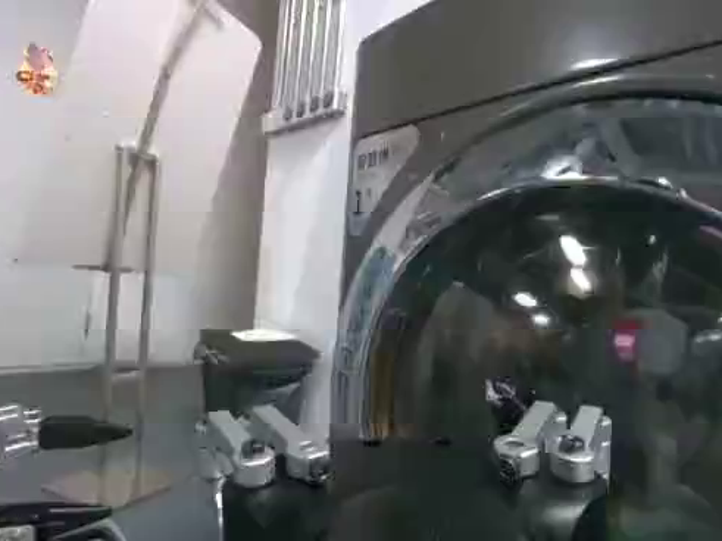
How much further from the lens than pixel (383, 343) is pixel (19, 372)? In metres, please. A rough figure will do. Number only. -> 2.2
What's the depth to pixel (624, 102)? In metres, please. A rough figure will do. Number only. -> 0.4
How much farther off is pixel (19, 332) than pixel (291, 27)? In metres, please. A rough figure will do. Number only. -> 0.5
